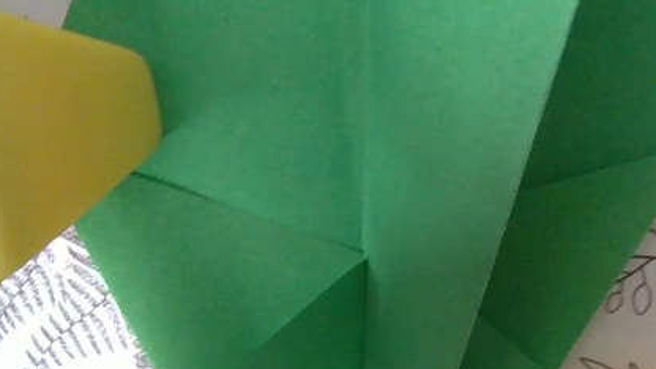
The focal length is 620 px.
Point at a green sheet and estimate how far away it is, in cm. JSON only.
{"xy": [432, 128], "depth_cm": 8.6}
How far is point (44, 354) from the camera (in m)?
0.17
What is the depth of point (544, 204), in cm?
9.6
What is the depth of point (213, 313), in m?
0.11
